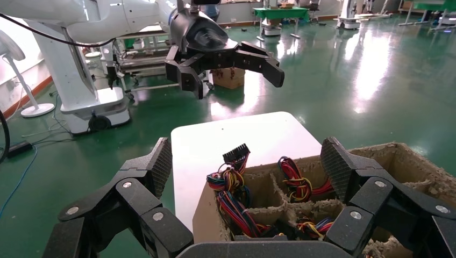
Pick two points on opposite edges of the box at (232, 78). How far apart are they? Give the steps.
Physical span ≈ 41.2 cm
Endpoints: (213, 78), (243, 78)
Span in the image = 243 - 213 = 30 px
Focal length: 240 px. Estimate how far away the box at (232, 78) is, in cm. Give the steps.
Depth = focal length · physical span / span in the image = 240 · 41.2 / 30 = 329.6 cm
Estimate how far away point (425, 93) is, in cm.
288.8
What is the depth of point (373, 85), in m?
3.132
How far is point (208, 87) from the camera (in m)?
3.160
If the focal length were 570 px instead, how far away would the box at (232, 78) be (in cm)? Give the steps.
Depth = focal length · physical span / span in the image = 570 · 41.2 / 30 = 782.8 cm
